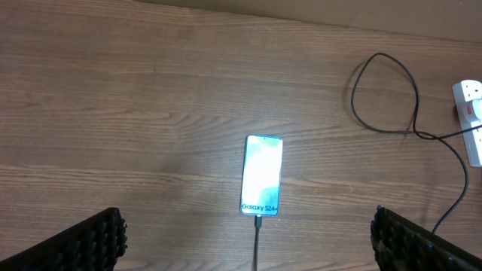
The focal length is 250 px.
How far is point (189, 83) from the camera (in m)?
0.521
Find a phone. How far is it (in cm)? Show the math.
Position in the image: (261, 172)
Endpoints: (258, 214), (265, 135)
Size in the image = sqrt((265 - 258)**2 + (214 - 135)**2) = 79 px
Real size ~ 15.8 cm
Distance = focal length * real size / size in the image = 250 * 15.8 / 79 = 50.0 cm
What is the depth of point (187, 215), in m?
0.468
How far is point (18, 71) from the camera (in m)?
0.481
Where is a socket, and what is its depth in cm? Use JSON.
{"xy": [468, 89], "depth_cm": 58.2}
